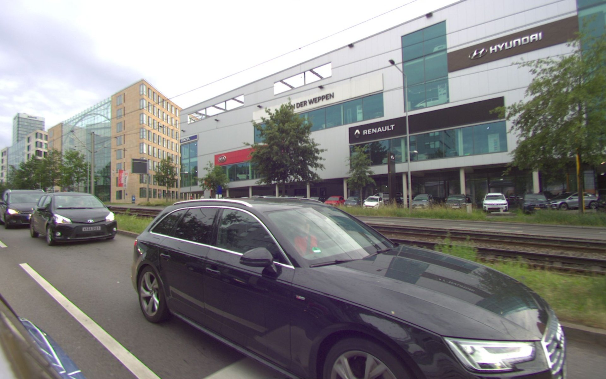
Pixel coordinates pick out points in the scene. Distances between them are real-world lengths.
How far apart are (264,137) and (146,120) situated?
53507 mm

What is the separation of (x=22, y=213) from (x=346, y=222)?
1518cm

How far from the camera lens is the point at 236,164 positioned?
5367 centimetres

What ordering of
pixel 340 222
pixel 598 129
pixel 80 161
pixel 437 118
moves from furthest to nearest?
pixel 80 161
pixel 437 118
pixel 598 129
pixel 340 222

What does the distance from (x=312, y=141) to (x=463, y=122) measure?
15.6m

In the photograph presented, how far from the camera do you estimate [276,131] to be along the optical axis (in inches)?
1229

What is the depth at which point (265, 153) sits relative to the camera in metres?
32.1

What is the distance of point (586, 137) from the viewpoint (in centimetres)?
1576

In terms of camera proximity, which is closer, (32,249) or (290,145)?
(32,249)

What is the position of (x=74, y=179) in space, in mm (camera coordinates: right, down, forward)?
(-49159, -2002, 69312)

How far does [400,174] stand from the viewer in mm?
42948

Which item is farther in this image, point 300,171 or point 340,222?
point 300,171

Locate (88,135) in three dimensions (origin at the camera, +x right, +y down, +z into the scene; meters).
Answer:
(-19.86, -4.87, 29.82)

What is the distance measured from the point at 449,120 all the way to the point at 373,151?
15.5 m

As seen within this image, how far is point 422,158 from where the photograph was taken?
34.3m

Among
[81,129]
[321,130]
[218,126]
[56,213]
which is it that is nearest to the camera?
[56,213]

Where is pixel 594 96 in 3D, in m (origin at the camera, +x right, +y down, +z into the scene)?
(15.64, -4.70, 16.60)

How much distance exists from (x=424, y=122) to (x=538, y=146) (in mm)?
16404

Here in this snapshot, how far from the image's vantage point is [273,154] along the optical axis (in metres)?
31.8

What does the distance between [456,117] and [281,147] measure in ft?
59.4

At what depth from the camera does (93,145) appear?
30.2 metres

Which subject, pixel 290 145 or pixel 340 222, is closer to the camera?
pixel 340 222

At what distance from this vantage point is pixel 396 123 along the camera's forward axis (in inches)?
1422
